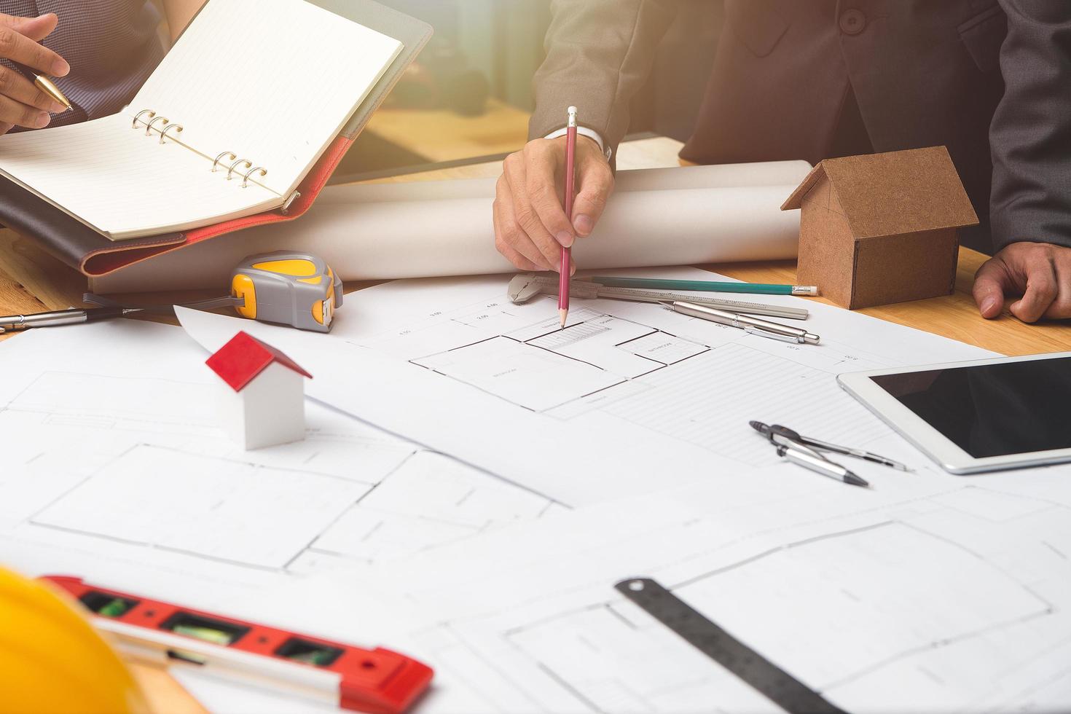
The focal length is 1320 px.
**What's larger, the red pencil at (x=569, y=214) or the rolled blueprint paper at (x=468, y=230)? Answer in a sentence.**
By real-world size, the winner out of the red pencil at (x=569, y=214) and the rolled blueprint paper at (x=468, y=230) is the rolled blueprint paper.

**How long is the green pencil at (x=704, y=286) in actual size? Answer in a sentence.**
Judging from the image, the green pencil at (x=704, y=286) is about 18.6 cm long.

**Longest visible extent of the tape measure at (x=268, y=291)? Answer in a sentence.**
The real-world length of the tape measure at (x=268, y=291) comes to approximately 19.5 cm.

